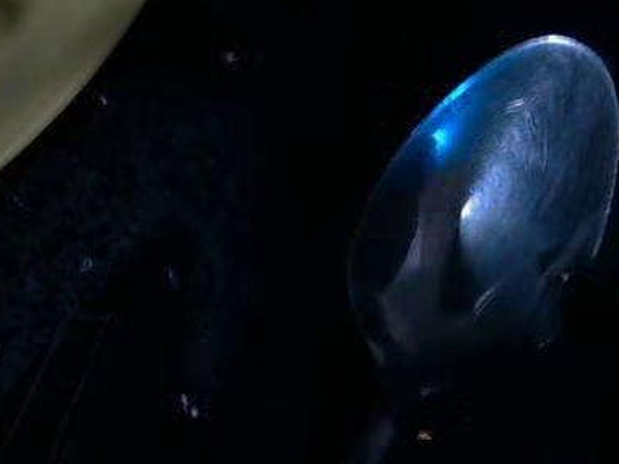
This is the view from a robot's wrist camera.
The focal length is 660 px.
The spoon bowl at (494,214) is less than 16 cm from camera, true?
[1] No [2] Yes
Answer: 2
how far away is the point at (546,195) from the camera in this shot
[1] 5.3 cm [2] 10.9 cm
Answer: 2
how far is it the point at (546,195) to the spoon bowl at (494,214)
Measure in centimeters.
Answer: 0.9 cm
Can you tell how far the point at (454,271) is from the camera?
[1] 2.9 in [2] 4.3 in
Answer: 2
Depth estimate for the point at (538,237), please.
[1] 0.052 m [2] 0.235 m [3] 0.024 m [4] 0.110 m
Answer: 4
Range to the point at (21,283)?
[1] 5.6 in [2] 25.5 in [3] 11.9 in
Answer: 1
